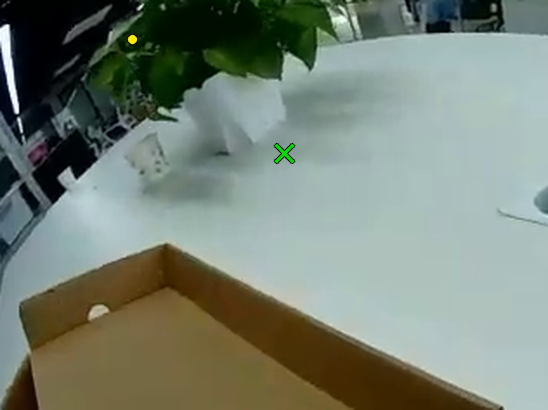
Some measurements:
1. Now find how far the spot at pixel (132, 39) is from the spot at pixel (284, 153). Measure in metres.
0.275
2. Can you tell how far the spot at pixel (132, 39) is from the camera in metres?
0.438
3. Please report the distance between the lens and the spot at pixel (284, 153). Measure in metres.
0.484
